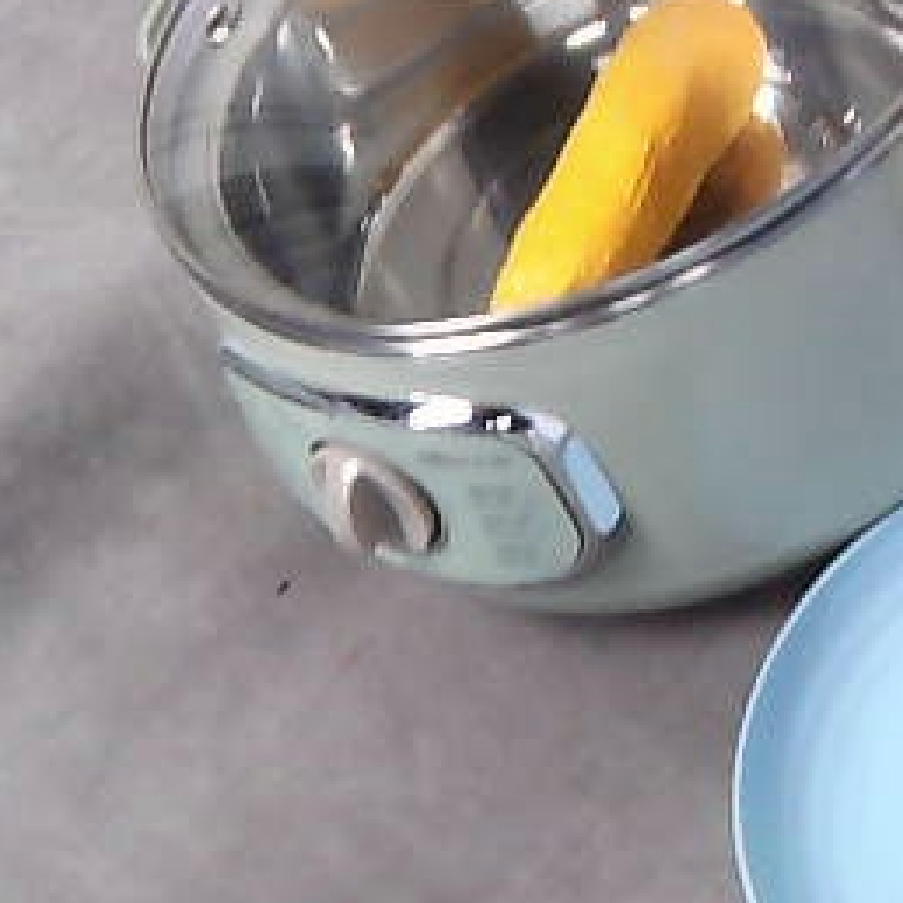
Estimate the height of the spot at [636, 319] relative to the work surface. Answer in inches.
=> around 5.0 inches
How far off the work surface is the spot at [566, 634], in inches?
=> around 0.0 inches
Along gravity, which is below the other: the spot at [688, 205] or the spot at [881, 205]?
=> the spot at [688, 205]
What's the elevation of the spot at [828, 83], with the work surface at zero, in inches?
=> around 2.4 inches
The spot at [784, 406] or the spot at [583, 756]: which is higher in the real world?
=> the spot at [784, 406]
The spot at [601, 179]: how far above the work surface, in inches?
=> around 3.3 inches
